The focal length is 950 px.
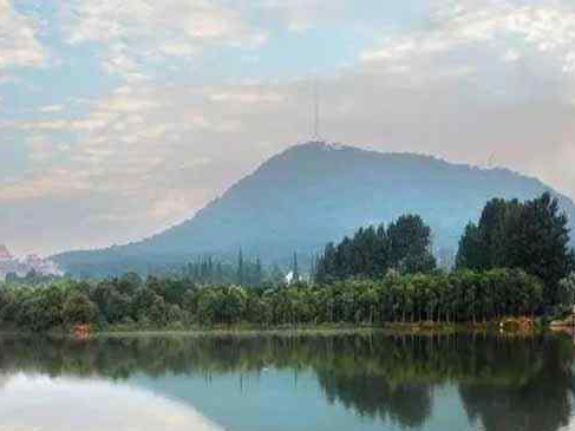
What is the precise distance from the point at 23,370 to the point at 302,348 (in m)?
18.7

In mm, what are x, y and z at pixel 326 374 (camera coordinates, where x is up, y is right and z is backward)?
(-7430, 1815, -44374)

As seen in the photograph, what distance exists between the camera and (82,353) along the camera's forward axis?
6424 cm

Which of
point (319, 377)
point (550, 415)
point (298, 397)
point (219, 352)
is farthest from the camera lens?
point (219, 352)

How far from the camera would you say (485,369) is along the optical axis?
4432 centimetres

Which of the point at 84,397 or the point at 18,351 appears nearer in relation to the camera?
the point at 84,397

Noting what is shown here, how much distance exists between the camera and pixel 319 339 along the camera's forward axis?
2927 inches

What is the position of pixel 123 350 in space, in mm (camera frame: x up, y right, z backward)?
(-9550, -11642, -67340)

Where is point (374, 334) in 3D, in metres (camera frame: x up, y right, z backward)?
(-9.95, 7.29, -79.49)

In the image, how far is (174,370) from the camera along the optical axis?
5001 cm

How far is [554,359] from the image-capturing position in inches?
1946

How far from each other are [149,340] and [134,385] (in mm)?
36420

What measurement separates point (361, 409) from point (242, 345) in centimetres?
3720

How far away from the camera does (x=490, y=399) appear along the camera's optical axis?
33.0 m

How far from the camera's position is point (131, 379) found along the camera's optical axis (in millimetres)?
45585

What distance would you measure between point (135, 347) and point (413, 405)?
4041 cm

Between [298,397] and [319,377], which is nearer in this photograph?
[298,397]

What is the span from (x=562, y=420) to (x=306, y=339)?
47.1 meters

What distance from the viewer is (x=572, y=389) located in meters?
36.6

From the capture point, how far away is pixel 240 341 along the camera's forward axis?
241 ft

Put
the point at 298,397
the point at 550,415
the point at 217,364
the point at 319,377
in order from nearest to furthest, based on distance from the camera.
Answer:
1. the point at 550,415
2. the point at 298,397
3. the point at 319,377
4. the point at 217,364

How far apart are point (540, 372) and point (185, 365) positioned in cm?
1969

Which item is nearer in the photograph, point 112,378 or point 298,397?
point 298,397
